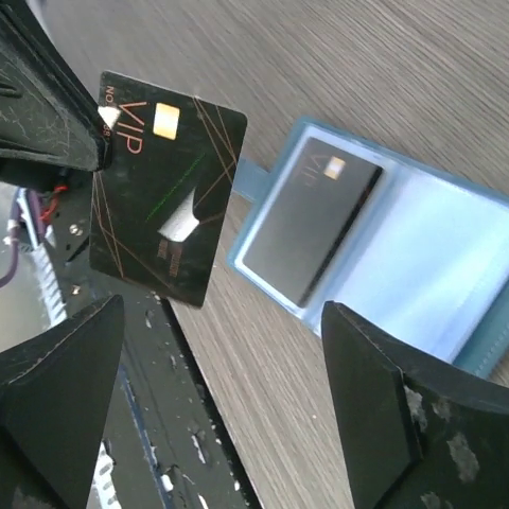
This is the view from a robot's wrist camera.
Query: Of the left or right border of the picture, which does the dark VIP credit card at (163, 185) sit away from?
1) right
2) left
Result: 1
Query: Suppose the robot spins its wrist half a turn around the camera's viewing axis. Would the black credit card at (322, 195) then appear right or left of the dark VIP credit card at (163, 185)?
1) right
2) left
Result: 2
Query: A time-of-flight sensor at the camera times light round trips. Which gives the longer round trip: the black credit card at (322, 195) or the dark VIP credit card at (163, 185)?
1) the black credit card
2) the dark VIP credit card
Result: 1
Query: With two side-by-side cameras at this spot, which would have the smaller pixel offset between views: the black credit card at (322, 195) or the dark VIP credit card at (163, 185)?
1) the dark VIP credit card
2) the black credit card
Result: 2
